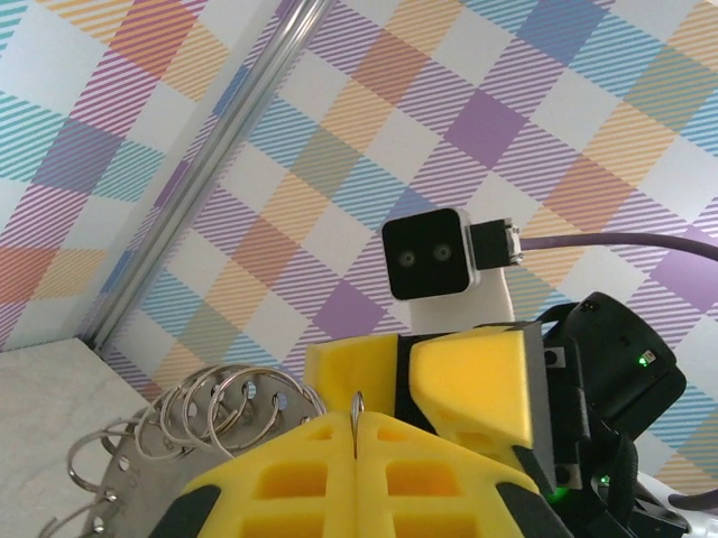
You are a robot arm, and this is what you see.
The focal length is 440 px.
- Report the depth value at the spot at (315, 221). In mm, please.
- The spot at (315, 221) sits about 707 mm away.
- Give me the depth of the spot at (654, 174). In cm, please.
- Its depth is about 61 cm.
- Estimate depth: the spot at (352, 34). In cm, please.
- Approximately 68 cm.
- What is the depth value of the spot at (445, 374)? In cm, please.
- About 12 cm.
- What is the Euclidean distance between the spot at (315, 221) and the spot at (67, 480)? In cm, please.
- They're about 47 cm apart.
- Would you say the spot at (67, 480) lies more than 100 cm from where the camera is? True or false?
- False
